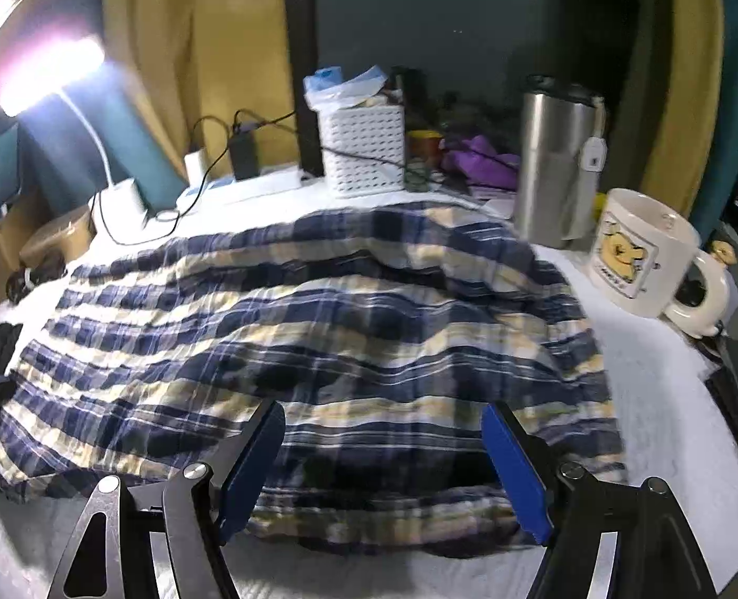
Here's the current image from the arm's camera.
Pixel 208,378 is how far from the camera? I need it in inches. 6 inches
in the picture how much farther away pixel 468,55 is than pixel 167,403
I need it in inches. 10 inches
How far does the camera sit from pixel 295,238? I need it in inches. 7 inches
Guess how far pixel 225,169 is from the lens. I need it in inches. 17 inches
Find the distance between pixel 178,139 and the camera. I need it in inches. 15 inches
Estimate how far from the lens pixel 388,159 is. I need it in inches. 14 inches
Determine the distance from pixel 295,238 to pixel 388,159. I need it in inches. 9 inches
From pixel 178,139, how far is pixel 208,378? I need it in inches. 17 inches
